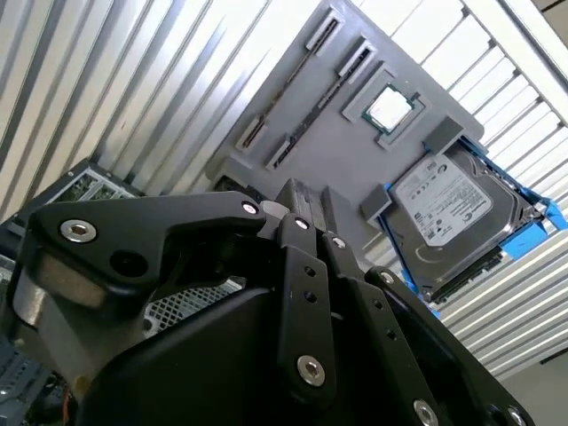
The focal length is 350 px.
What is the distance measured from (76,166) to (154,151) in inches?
3.10

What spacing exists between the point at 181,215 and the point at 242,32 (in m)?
0.27

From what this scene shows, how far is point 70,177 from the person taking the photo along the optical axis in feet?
1.12

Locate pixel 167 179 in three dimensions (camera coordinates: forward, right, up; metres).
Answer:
(0.387, -0.128, 0.036)

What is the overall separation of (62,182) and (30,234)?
1.027 ft

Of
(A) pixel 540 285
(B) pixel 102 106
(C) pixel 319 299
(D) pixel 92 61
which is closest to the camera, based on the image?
(C) pixel 319 299

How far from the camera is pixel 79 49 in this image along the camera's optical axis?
0.32 m

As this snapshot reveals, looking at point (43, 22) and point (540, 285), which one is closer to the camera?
point (43, 22)

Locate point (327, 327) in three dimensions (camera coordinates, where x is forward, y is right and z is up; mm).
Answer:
(77, 10, -25)

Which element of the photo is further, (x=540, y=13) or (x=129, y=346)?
(x=540, y=13)

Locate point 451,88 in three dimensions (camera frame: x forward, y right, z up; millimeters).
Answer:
(333, 161, 119)

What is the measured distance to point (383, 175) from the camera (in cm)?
37.3

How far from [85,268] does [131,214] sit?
2.1cm

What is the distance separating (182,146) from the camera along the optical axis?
0.37 meters

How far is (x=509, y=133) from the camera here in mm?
357

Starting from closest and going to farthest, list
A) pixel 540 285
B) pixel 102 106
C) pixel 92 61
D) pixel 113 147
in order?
pixel 92 61 < pixel 102 106 < pixel 113 147 < pixel 540 285

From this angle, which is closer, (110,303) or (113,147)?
(110,303)

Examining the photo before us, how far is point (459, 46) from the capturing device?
315 mm

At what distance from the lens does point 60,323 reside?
6.4cm

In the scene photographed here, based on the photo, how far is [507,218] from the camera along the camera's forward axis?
0.24 meters

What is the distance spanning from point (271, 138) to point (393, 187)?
139mm

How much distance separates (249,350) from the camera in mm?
70

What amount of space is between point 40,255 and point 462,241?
0.885 ft
